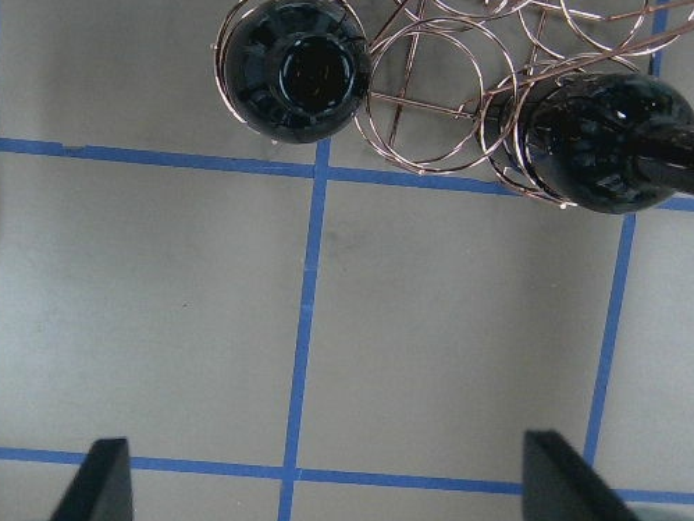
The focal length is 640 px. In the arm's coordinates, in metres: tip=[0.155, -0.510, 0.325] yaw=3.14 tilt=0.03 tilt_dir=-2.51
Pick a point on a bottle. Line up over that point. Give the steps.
Bottle: pixel (296, 57)
Spot straight below the gripper: (283, 255)
Error right in the picture ≈ -0.002 m
Error up in the picture ≈ 0.104 m
Picture right, in the arm's axes = (cos(yaw), sin(yaw)) = (cos(3.14), sin(3.14)) = (-1.000, 0.002)
Picture up, in the arm's axes = (-sin(yaw), cos(yaw)) = (-0.002, -1.000)
Move = error right * picture right + error up * picture up = -0.002 * (-1.000, 0.002) + 0.104 * (-0.002, -1.000) = (0.002, -0.104) m
Goal = tip + move = (0.155, -0.510) + (0.002, -0.104) = (0.157, -0.614) m
Length of the move = sqrt(0.002^2 + (-0.104)^2) = 0.104 m
Lined up before the move (within 0.02 m)? 0.104 >= 0.02, so no
